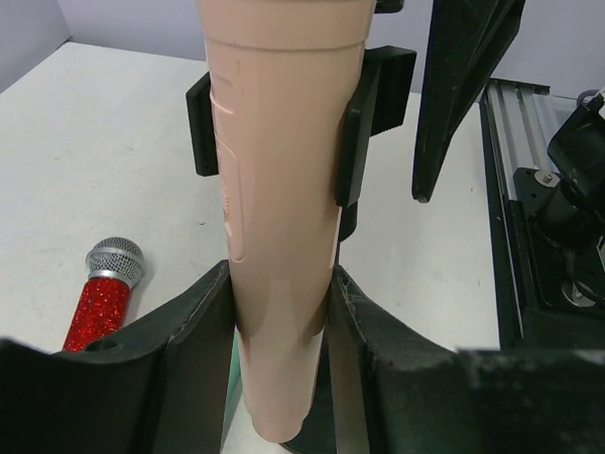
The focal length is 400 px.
How far away does the point at (551, 199) sit from the point where this was shot? Reply in plain English. -> Somewhere near 41.2 cm.
How much greater is the camera distance to the point at (49, 23) than to the point at (171, 122)? Reply in plain English. -> About 11.5 cm further away.
Can you measure the point at (199, 45) to the point at (462, 311)? Reply in plain English. -> Roughly 60.0 cm.
What is the distance between the point at (77, 256) and the point at (500, 119), measured point to point? Reply in plain English. -> Approximately 58.0 cm.
Distance of the point at (49, 23) relative to the point at (551, 199)? Reply in plain English. -> I'd say 79.9 cm.
The point at (77, 256) — depth? Reply in plain English. -> That's 40.1 cm.
Please report the distance between the lens and the point at (199, 45). Reply in plain English. -> Estimated at 68.4 cm.
